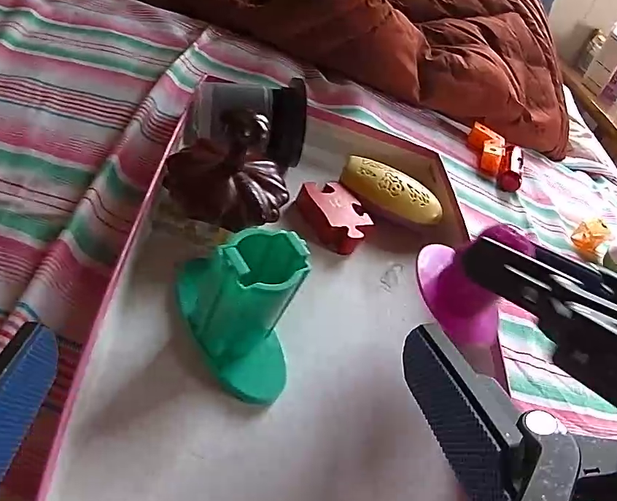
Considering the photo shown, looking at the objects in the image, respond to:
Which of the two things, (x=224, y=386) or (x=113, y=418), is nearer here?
(x=113, y=418)

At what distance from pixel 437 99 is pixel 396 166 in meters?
0.17

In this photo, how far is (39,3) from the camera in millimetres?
331

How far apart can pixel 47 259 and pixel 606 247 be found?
1.846 ft

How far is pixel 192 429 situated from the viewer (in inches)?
6.52

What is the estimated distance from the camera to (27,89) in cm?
25.6

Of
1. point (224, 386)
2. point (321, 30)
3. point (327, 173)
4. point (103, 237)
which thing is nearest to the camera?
point (224, 386)

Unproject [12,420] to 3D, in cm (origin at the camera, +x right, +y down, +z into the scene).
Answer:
(-6.3, 4.0, 7.8)

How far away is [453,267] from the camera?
0.20m

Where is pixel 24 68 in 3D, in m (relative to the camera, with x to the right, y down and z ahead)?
(-0.213, -0.136, 0.269)

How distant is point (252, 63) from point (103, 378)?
318 mm

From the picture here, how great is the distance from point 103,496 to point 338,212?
0.19 meters

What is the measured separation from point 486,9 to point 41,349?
739 mm

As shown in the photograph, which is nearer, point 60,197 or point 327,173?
point 60,197

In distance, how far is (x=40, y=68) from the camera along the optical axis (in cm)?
27.5

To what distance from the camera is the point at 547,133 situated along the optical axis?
0.52 metres

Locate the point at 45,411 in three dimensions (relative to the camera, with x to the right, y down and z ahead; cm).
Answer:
(-9.8, 6.6, 14.4)

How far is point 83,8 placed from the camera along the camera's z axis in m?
0.35

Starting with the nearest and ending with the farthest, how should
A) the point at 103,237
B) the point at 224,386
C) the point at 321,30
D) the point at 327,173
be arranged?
1. the point at 224,386
2. the point at 103,237
3. the point at 327,173
4. the point at 321,30

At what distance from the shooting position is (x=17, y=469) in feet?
0.41

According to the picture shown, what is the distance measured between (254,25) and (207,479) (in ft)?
1.31

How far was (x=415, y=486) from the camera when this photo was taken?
0.18 m

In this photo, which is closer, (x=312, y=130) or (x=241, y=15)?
(x=312, y=130)
